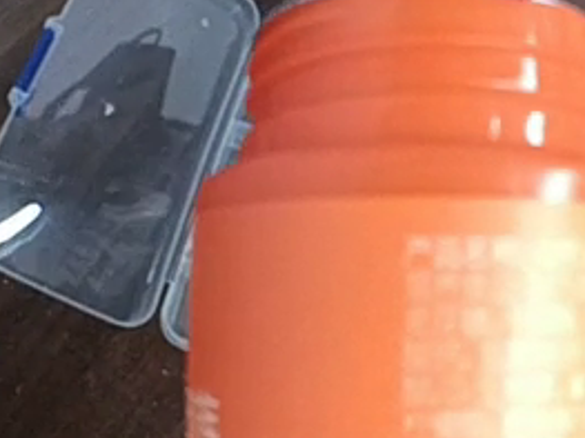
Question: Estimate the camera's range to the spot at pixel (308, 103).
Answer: about 7 centimeters

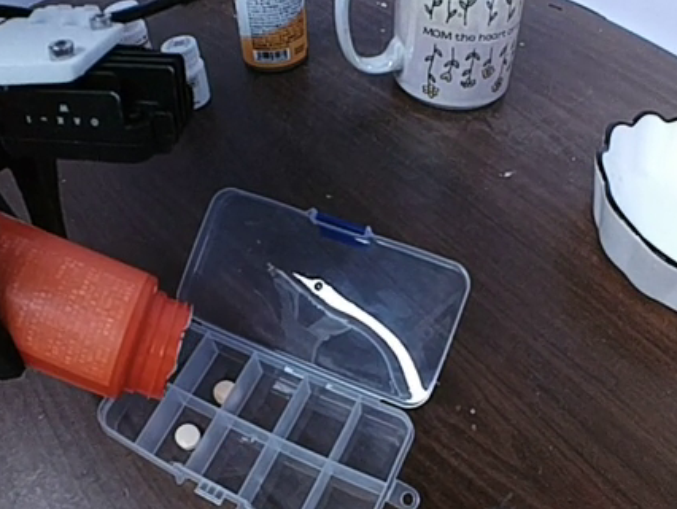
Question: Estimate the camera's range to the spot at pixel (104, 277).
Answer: about 19 centimeters

